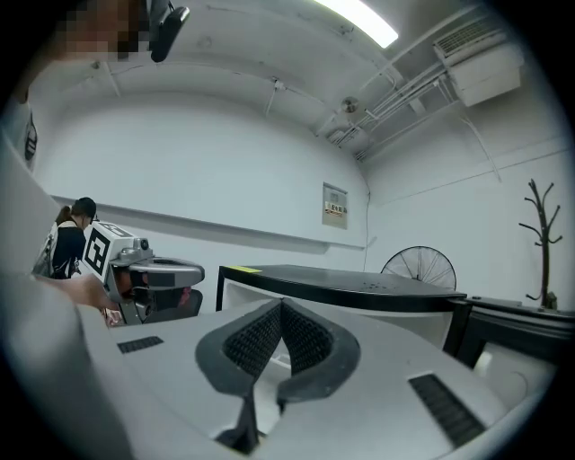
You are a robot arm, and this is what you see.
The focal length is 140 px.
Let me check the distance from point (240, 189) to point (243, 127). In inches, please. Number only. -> 31.9
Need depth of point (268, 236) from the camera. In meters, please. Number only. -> 1.428
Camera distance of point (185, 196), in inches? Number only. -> 40.2
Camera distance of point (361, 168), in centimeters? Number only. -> 203.0
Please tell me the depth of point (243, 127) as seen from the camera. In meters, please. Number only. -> 1.312
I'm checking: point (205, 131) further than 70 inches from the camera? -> Nope
